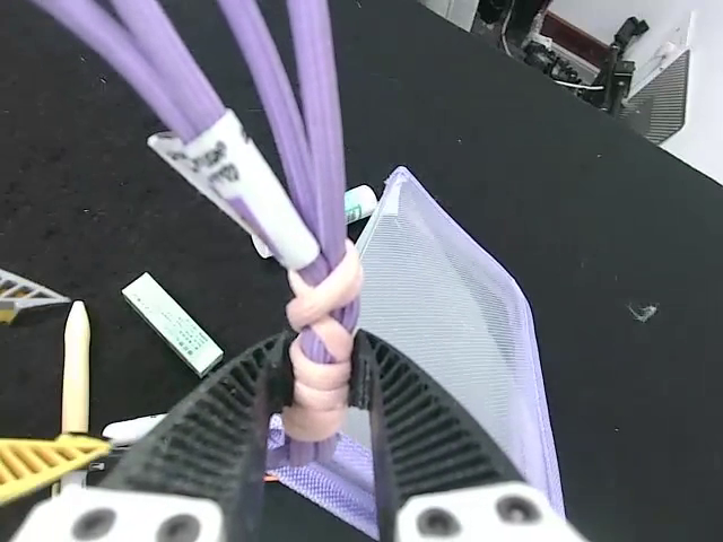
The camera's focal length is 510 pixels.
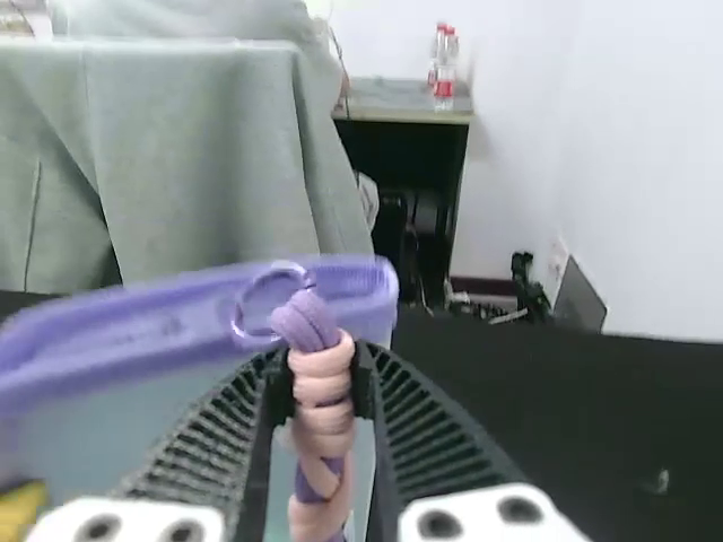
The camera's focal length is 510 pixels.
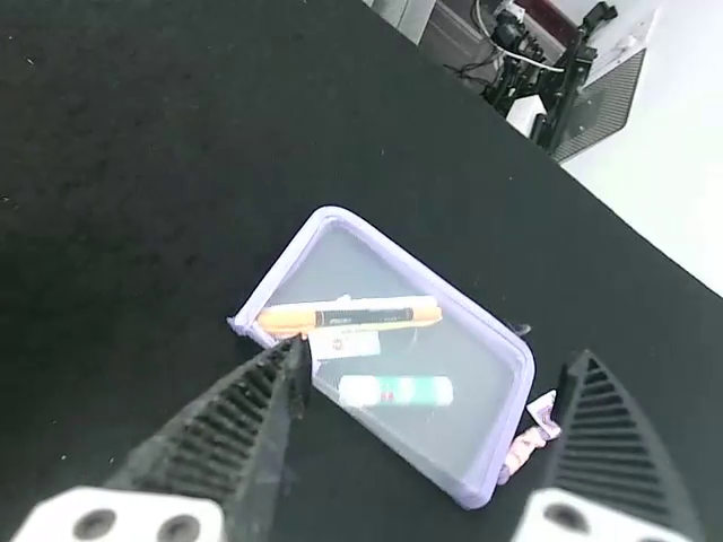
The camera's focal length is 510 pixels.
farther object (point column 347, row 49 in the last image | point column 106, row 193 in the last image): point column 347, row 49 in the last image
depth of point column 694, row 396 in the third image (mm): 466
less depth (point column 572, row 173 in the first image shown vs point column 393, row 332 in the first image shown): point column 393, row 332 in the first image shown
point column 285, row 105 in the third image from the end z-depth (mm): 94
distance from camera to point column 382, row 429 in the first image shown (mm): 99
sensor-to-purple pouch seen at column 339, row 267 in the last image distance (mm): 368
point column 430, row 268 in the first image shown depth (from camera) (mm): 310
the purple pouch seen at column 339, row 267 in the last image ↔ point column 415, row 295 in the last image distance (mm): 62
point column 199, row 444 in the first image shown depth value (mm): 89
